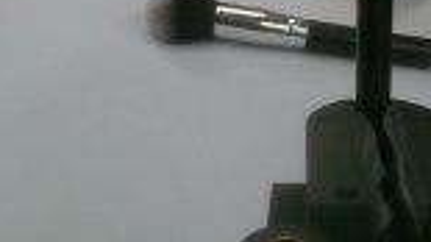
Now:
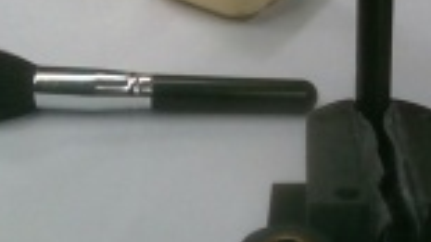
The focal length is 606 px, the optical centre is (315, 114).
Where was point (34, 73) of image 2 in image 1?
[216, 6]
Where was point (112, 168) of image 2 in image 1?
[275, 87]
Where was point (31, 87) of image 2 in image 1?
[213, 17]
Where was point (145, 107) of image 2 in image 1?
[299, 46]
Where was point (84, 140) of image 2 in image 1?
[251, 65]
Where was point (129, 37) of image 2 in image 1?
out of view
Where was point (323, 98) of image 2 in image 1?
out of view
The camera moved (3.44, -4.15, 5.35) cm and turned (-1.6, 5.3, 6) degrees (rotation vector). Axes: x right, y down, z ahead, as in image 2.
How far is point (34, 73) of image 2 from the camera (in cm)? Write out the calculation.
In image 1: (216, 6)
Lens distortion: small
Without the rotation = (216, 6) rotated by (1.6, -5.3, -6) degrees = (145, 0)
Parallax in x = 145 - 34 = 111 px
Pixels from centre = 145 - 315 = -170 px
Depth = (focal length * move right - pixels from centre * move ahead) / parallax = (606 * 3.44 - (-170) * 5.35) / 111 = (2084.64 - (-909.5)) / 111 = 2994.14 / 111 = 27.0 cm
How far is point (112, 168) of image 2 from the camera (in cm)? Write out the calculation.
In image 1: (275, 87)
Lens distortion: small
Without the rotation = (275, 87) rotated by (1.6, -5.3, -6) degrees = (215, 77)
Parallax in x = 215 - 112 = 103 px
Pixels from centre = 215 - 315 = -100 px
Depth = (focal length * move right - pixels from centre * move ahead) / parallax = (606 * 3.44 - (-100) * 5.35) / 103 = (2084.64 - (-535)) / 103 = 2619.64 / 103 = 25.4 cm
